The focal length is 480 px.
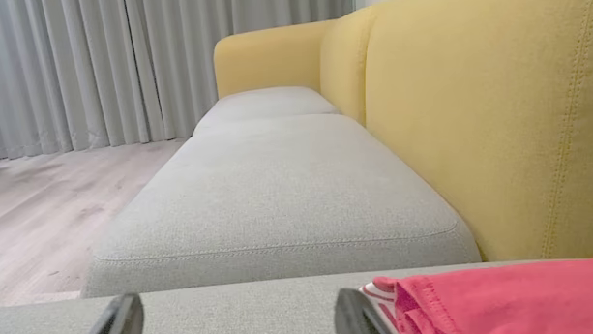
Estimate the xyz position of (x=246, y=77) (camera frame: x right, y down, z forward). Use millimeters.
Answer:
(-301, -508, 2928)

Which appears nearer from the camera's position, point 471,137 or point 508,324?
point 508,324

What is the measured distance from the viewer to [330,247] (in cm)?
62.3

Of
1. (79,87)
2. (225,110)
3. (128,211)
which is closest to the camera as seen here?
(128,211)

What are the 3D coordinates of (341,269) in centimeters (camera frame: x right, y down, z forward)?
(5.9, 13.2, 61.6)

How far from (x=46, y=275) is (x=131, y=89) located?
2.48 m

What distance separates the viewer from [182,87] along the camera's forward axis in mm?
3650

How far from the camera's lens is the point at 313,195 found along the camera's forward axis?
73.5 centimetres

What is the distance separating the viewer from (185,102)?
3669mm

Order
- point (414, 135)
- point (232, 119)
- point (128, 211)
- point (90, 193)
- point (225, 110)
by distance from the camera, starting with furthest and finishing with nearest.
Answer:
point (90, 193) → point (225, 110) → point (232, 119) → point (414, 135) → point (128, 211)

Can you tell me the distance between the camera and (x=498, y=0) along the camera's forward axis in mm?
707

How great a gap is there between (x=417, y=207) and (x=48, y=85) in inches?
141.14

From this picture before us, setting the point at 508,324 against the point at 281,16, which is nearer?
the point at 508,324

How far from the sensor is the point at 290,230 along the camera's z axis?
643 millimetres

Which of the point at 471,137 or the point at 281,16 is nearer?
the point at 471,137

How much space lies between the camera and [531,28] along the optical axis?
60.8cm

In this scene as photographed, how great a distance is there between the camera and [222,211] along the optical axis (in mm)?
699

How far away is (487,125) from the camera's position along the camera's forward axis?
0.70 meters

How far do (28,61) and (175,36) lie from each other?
1122 mm

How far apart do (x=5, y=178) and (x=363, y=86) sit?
7.812 feet

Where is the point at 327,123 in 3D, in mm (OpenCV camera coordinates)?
(81, -115, 1394)

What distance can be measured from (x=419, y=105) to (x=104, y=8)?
3.12 m

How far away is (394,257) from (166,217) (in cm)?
33.1
